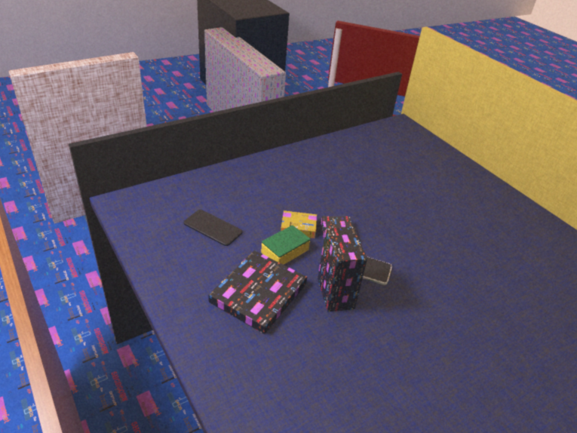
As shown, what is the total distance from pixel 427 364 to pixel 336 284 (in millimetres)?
245

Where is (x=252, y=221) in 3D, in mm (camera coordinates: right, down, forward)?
(-96, 13, 1328)

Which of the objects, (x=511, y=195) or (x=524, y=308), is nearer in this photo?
(x=524, y=308)

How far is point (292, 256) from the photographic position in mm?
1219

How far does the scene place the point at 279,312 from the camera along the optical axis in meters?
1.083

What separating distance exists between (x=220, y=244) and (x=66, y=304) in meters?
1.058

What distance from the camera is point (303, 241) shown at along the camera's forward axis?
122.5cm

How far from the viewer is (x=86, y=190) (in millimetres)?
1413

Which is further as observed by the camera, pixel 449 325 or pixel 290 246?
pixel 290 246

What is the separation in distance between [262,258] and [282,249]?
2.04 inches

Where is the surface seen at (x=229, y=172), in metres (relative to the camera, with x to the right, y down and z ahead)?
(-0.174, -0.131, 1.489)

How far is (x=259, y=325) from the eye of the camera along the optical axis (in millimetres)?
1046

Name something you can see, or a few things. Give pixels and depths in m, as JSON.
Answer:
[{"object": "box", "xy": [300, 222], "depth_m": 1.301}, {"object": "sponge", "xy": [286, 244], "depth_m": 1.212}, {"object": "phone", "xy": [213, 227], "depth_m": 1.286}]

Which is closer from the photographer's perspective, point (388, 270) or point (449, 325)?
point (449, 325)

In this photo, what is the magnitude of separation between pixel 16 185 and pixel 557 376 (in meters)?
2.481

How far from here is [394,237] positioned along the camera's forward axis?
132.3 centimetres

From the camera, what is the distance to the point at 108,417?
1652mm

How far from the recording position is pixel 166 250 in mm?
1223
